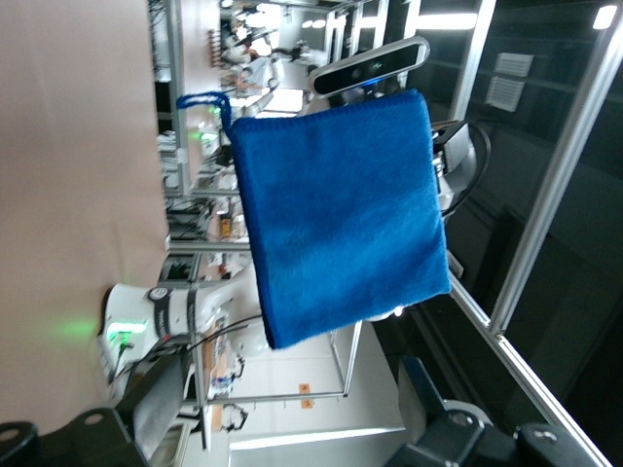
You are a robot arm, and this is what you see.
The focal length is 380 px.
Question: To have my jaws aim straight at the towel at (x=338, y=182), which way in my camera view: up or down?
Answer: Up.

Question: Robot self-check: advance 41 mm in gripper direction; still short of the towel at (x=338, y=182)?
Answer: Yes.

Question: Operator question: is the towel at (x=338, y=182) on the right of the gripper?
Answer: Yes.

